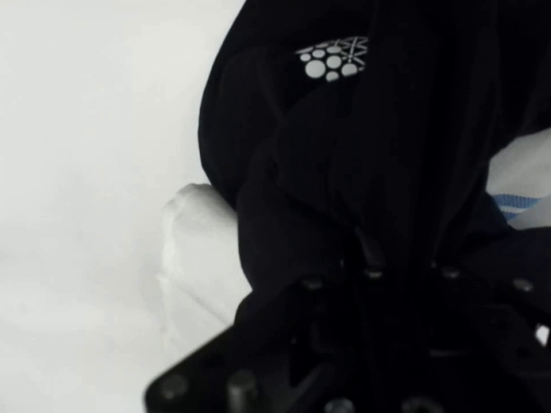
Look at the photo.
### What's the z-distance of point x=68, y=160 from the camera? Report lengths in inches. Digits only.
14.3

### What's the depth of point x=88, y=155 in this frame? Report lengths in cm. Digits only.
35.9

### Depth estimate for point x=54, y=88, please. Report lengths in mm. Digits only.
346

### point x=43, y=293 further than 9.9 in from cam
Yes

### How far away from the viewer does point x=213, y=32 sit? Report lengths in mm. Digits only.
312

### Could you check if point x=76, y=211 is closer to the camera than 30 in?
Yes

